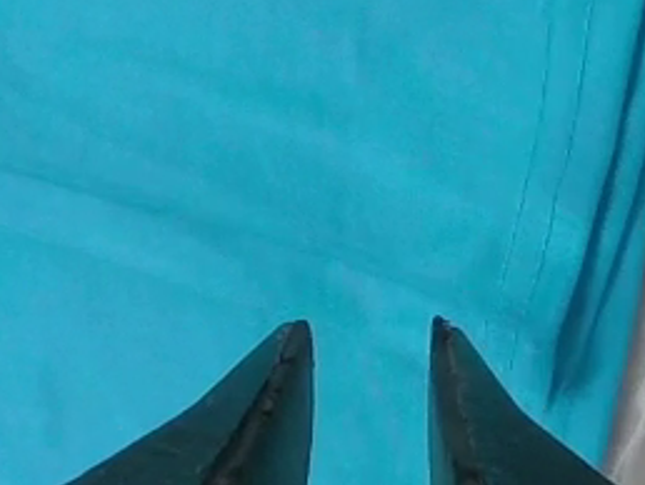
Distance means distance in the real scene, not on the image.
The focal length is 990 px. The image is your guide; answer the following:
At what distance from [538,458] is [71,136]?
166mm

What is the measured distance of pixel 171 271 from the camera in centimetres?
23.1

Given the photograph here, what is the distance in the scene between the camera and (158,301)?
23.9cm

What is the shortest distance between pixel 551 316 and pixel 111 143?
0.347ft

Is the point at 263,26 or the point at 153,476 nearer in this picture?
the point at 153,476

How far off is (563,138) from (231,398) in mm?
97

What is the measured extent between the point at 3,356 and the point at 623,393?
157 mm

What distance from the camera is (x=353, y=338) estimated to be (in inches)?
8.65

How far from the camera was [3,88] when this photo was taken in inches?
9.25

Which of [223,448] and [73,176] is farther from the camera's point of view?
[73,176]

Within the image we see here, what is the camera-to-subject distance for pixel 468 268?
199 millimetres

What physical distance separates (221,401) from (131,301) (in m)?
0.135

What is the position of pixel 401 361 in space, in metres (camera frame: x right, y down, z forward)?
(0.017, 0.026, 0.216)

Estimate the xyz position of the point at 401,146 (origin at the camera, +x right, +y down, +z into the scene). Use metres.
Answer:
(0.016, -0.020, 0.200)

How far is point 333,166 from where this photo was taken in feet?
0.679

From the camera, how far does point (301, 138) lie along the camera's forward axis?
209 mm

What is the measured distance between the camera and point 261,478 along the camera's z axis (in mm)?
107

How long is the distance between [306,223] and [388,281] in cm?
2.2

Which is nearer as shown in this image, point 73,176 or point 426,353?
point 426,353

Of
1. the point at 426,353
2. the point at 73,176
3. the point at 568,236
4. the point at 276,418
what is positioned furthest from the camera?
the point at 73,176

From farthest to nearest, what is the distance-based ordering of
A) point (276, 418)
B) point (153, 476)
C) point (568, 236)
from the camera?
point (568, 236) > point (276, 418) > point (153, 476)

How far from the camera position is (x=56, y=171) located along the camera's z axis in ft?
0.769

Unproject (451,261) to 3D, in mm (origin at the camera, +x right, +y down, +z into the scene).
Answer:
(26, 4, 200)
